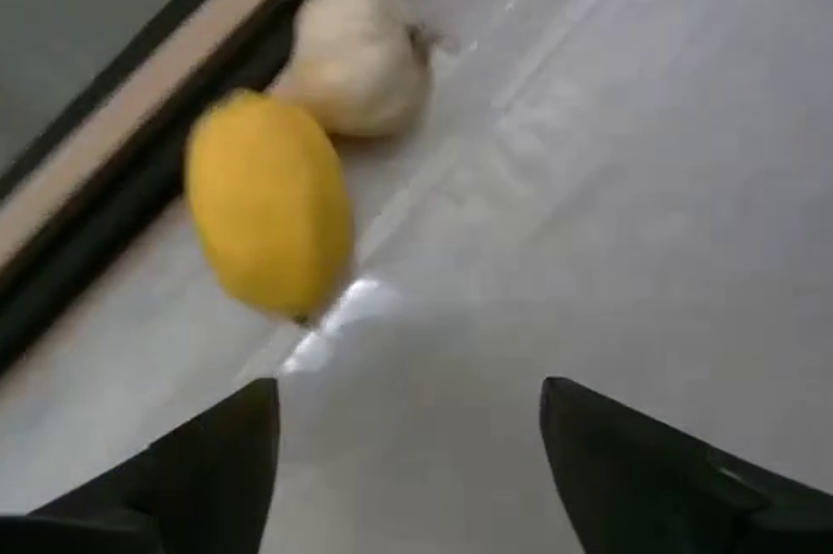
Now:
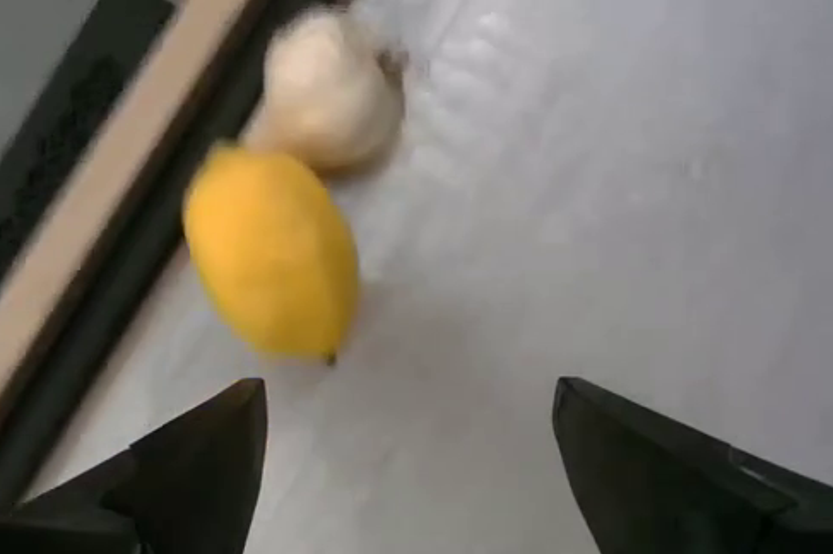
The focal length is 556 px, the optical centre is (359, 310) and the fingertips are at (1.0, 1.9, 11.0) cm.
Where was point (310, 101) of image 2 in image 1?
[332, 56]
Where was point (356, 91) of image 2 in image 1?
[381, 53]
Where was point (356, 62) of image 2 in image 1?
[386, 25]
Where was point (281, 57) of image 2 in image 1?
[311, 10]
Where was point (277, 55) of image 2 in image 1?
[309, 8]
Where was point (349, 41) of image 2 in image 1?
[382, 3]
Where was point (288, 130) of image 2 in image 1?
[307, 84]
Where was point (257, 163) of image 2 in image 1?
[267, 106]
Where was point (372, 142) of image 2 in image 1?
[389, 112]
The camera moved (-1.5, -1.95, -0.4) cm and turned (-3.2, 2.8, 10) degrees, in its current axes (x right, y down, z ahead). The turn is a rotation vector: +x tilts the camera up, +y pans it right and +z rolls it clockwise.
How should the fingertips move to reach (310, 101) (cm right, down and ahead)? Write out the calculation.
In image 1: (332, 56)
Lens distortion: small
Corrected for the turn = (332, 56) rotated by (3.2, -2.8, -10) degrees = (256, 27)
Parallax in y = 27 - 101 = -74 px
Pixels from centre = 27 - 310 = -283 px
Depth = (focal length * move down - pixels from centre * move ahead) / parallax = (556 * (-1.95) - (-283) * (-0.4)) / (-74) = (-1084.2 - 113.2) / (-74) = -1197.4 / (-74) = 16.2 cm
Right of the camera = (x - centre x) * depth / focal length = (310 - 359) * 16.2 / 556 = -1.4 cm
Down from the camera = (y - centre y) * depth / focal length = (101 - 310) * 16.2 / 556 = -6.1 cm
From the fingertips = (right, down, depth) - fingertips = (-1.4, -6.1, 16.2) - (1.0, 1.9, 11.0) = (-2.4, -8.0, 5.2) cm
Between the fingers? no
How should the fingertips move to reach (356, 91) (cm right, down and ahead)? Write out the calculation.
In image 1: (381, 53)
Lens distortion: small
Corrected for the turn = (381, 53) rotated by (3.2, -2.8, -10) degrees = (305, 17)
Parallax in y = 17 - 91 = -74 px
Pixels from centre = 17 - 310 = -293 px
Depth = (focal length * move down - pixels from centre * move ahead) / parallax = (556 * (-1.95) - (-293) * (-0.4)) / (-74) = (-1084.2 - 117.2) / (-74) = -1201.4 / (-74) = 16.2 cm
Right of the camera = (x - centre x) * depth / focal length = (356 - 359) * 16.2 / 556 = -0.1 cm
Down from the camera = (y - centre y) * depth / focal length = (91 - 310) * 16.2 / 556 = -6.4 cm
From the fingertips = (right, down, depth) - fingertips = (-0.1, -6.4, 16.2) - (1.0, 1.9, 11.0) = (-1.1, -8.3, 5.2) cm
Between the fingers? no
